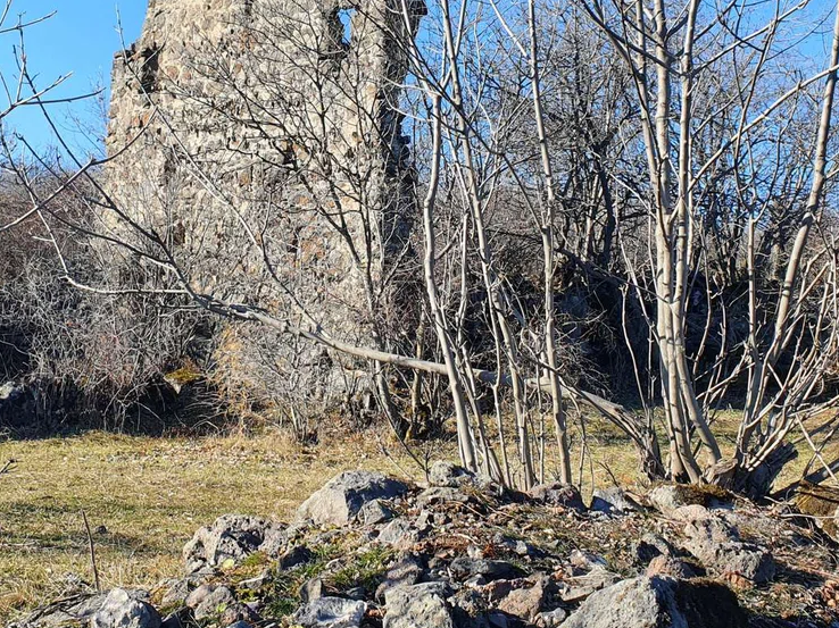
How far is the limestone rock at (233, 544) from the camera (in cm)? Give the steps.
Endpoints: (182, 554), (284, 525)
Real size ~ 39.5 cm
Size in pixels = sqrt((284 - 182)**2 + (554 - 525)**2) = 106 px
Focal length ~ 1050 px
Distance = focal length * real size / size in pixels = 1050 * 39.5 / 106 = 391.3 cm
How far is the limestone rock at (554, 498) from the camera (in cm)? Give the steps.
Endpoints: (529, 494), (585, 504)
Real size ~ 22.0 cm
Size in pixels = sqrt((585 - 529)**2 + (504 - 494)**2) = 57 px
Distance = focal length * real size / size in pixels = 1050 * 22.0 / 57 = 405.3 cm
